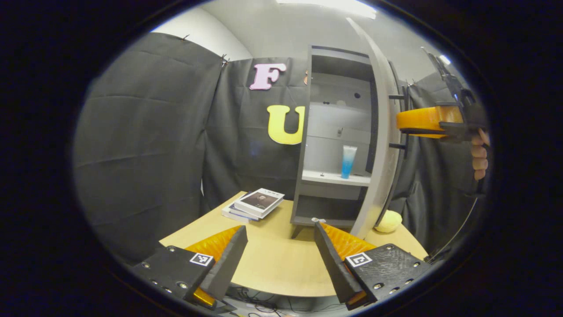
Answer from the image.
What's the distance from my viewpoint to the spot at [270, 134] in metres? About 1.052 m.
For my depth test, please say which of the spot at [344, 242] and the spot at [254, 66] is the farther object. The spot at [254, 66].
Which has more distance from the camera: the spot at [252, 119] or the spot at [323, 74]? The spot at [252, 119].
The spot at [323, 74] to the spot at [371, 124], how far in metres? About 0.464 m.
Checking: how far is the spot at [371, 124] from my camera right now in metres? About 0.691 m.
